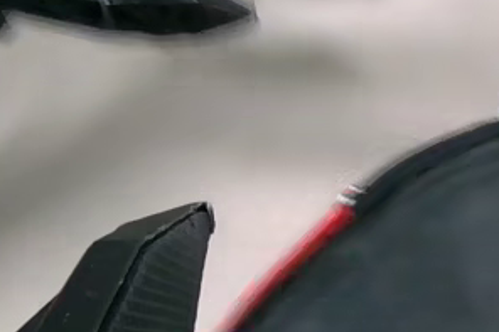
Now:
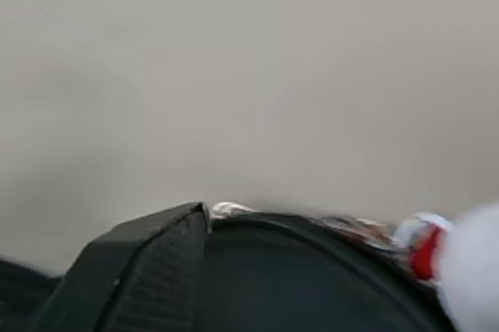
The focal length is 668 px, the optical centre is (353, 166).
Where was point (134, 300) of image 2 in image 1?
on the gripper
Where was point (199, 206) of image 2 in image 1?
on the gripper
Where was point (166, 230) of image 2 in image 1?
on the gripper
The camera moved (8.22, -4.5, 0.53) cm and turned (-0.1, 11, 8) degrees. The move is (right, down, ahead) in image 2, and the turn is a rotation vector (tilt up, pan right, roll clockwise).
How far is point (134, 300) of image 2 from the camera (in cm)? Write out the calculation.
Match in image 1: it moves with the camera, so can't triangulate
Depth by eye ≈ 7.3 cm
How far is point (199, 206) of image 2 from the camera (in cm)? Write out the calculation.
Match in image 1: it moves with the camera, so can't triangulate
Depth by eye ≈ 10.2 cm
